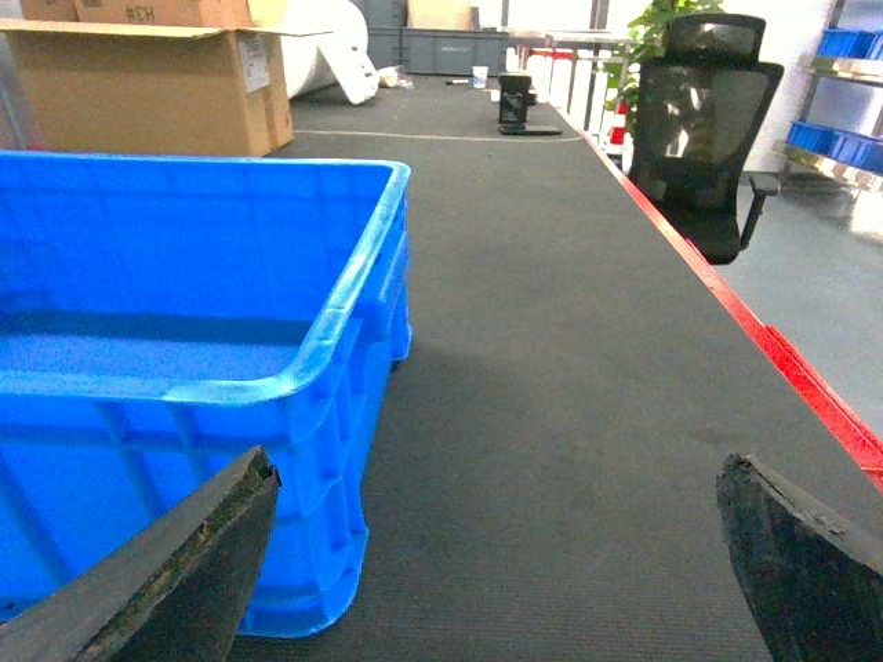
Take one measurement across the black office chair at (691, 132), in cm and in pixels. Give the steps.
Actual size: about 42.8 cm
Opposite edges: (633, 123), (754, 143)
Size in pixels = sqrt((754 - 633)^2 + (143 - 123)^2) = 123 px
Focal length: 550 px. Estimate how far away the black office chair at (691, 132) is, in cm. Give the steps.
Depth = focal length * actual size / size in pixels = 550 * 42.8 / 123 = 191.4 cm
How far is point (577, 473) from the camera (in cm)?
40.2
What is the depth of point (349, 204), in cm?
47.8
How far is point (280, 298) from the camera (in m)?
0.535
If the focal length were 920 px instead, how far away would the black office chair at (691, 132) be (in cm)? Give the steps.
Depth = focal length * actual size / size in pixels = 920 * 42.8 / 123 = 320.1 cm
